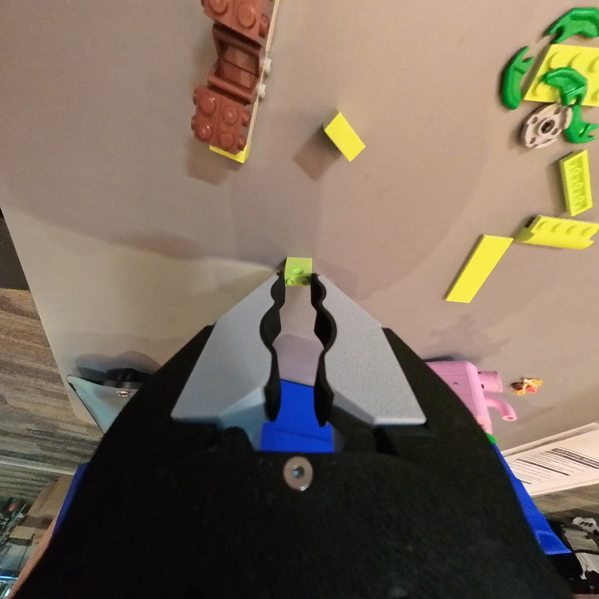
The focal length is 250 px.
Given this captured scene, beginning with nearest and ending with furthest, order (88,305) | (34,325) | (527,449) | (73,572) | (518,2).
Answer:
(73,572)
(518,2)
(88,305)
(527,449)
(34,325)

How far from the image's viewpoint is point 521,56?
3.73 inches

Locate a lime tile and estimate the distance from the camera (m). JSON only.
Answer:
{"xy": [345, 136], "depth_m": 0.098}

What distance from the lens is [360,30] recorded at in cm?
9.5

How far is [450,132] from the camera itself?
114 mm

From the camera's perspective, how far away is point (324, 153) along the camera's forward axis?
0.122 m

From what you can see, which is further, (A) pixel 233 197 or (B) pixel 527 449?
(B) pixel 527 449

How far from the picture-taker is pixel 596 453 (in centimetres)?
31.9

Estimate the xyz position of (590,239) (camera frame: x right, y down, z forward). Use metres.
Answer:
(0.164, -0.034, 0.141)

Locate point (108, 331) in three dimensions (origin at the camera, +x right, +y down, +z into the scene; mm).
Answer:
(-164, 27, 216)

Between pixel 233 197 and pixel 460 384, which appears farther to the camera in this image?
pixel 460 384

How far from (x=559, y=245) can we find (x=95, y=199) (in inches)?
10.24

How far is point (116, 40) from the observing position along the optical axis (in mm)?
100

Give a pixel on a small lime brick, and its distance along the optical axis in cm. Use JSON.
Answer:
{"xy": [298, 270], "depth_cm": 15.0}

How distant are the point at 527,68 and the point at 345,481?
155 mm

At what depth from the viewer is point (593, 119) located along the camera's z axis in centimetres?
10.8

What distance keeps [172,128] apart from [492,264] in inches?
7.48

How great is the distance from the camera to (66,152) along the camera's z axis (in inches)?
5.00

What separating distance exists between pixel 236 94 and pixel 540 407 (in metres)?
0.370
